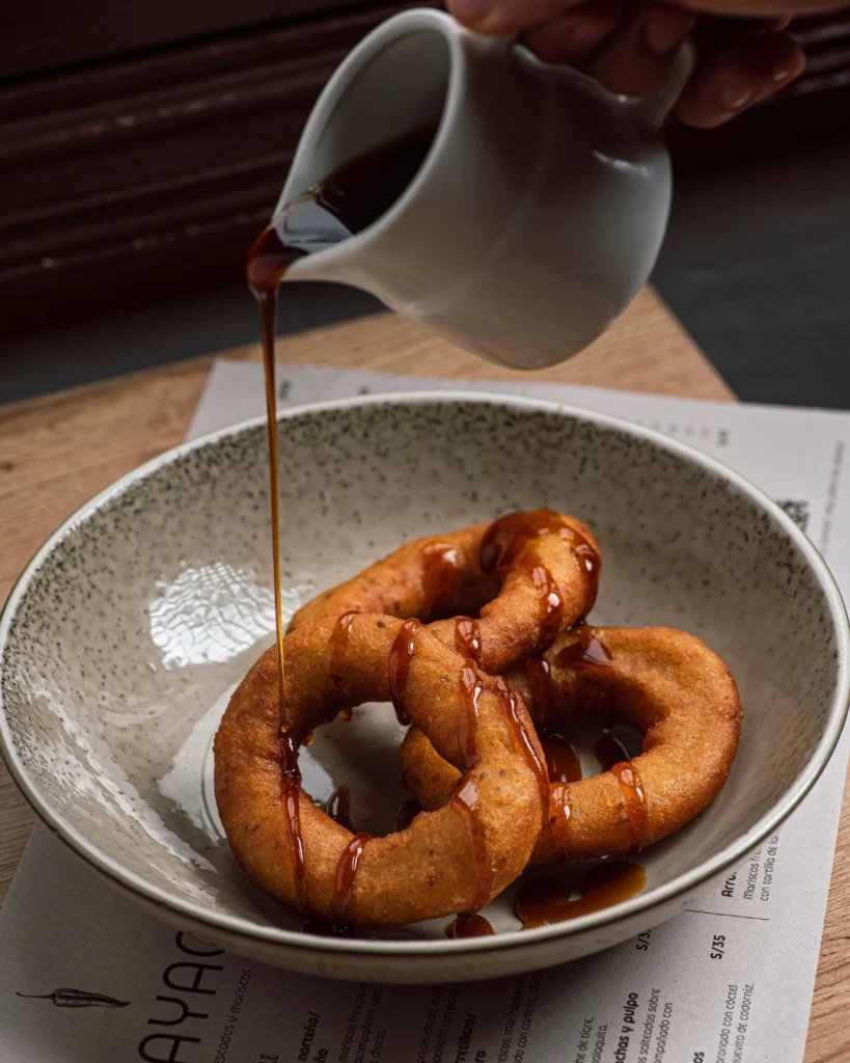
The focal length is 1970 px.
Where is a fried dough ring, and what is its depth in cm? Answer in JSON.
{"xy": [606, 698], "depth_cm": 46.8}
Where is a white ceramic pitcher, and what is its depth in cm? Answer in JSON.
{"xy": [495, 187], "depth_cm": 40.1}
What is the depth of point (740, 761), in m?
0.450
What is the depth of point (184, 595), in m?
0.515
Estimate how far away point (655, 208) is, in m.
0.426
